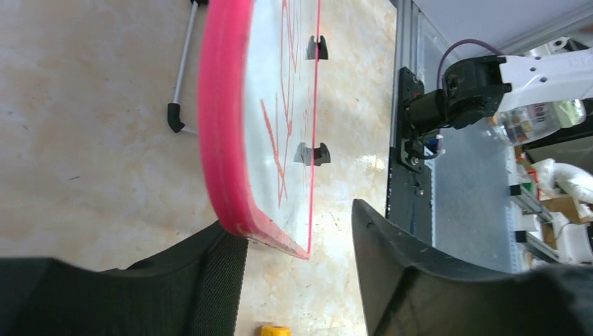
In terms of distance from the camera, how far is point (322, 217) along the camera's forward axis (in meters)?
0.361

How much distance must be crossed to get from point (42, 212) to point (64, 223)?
0.015 metres

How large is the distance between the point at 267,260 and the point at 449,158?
1.541ft

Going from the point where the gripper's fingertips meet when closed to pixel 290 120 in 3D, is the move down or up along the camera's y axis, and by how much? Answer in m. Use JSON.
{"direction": "up", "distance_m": 0.039}

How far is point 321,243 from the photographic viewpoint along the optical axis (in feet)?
1.153

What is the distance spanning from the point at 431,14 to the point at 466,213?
1.487 ft

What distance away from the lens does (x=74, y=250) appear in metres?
0.205

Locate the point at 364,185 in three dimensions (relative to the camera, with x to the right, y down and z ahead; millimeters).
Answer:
(88, 25, 424)

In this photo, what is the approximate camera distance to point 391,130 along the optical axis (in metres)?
0.503

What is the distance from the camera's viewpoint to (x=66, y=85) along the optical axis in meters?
0.223

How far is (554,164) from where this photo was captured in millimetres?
2736

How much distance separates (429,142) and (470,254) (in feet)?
0.765

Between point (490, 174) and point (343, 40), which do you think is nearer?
point (343, 40)

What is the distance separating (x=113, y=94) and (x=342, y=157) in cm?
26.8

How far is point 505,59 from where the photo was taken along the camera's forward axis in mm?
413

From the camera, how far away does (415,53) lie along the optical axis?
622mm

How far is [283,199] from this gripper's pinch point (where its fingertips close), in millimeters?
37

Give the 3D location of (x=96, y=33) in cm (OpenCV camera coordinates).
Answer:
(-16.7, -11.0, 24.4)

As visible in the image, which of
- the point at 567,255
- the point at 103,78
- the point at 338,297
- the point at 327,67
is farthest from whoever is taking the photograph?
the point at 567,255

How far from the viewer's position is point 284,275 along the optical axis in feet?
1.015

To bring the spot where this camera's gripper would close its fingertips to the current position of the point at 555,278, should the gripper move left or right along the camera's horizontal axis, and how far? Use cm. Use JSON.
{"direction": "right", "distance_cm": 2.9}

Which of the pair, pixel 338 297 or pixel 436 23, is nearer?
pixel 338 297

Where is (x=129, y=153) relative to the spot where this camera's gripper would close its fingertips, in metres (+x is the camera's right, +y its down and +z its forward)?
(-0.138, -0.031, 0.092)

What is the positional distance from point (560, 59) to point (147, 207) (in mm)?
521

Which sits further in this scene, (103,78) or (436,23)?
(436,23)

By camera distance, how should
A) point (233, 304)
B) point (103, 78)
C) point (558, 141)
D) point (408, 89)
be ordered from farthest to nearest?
point (558, 141) > point (408, 89) > point (103, 78) > point (233, 304)

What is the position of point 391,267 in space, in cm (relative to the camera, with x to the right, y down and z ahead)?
(2.5, 2.8, 8.4)
